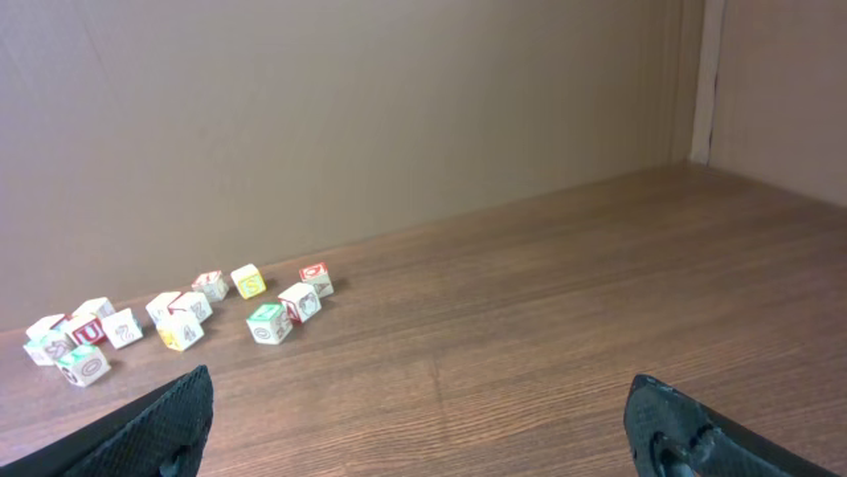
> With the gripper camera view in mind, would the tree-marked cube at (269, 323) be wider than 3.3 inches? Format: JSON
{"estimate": false}
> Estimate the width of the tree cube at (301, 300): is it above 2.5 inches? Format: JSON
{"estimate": false}
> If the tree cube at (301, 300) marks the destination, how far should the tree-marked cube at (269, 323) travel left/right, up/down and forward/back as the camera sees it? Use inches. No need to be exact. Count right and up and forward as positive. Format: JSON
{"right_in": 1, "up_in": 1, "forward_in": 1}
